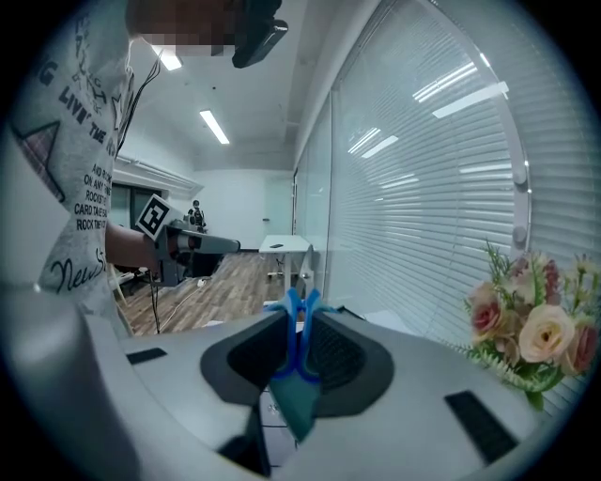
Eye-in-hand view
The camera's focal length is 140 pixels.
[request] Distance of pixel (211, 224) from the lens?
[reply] Depth: 4020 mm.
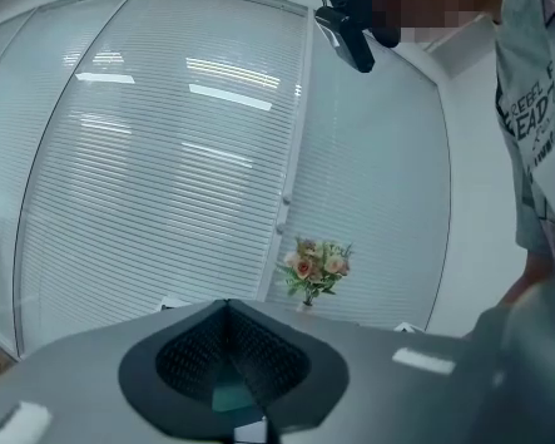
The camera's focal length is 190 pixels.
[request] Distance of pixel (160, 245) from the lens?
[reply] Depth: 575 mm.
